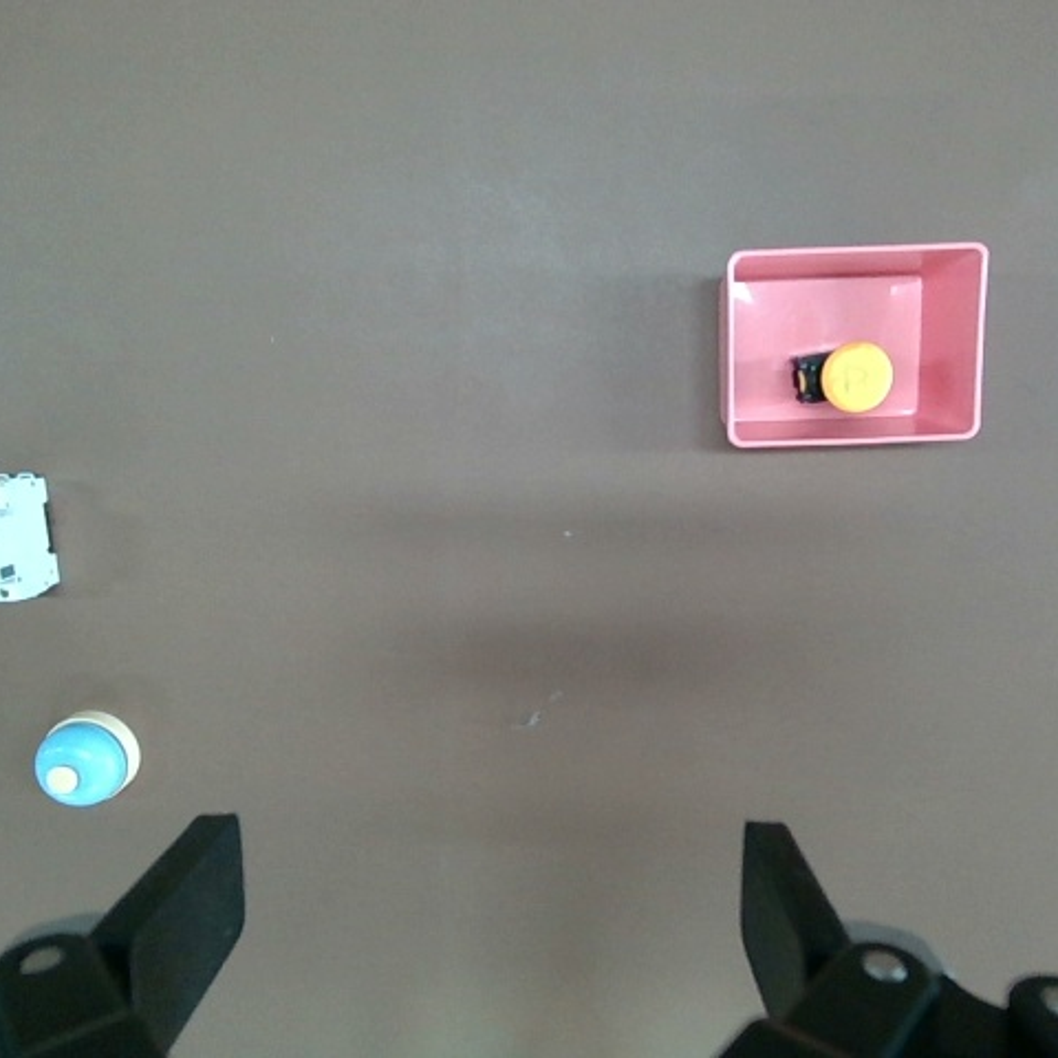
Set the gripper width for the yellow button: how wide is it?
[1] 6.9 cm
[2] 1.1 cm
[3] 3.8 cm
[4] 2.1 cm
3

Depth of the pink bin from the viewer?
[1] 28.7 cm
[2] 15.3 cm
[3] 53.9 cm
3

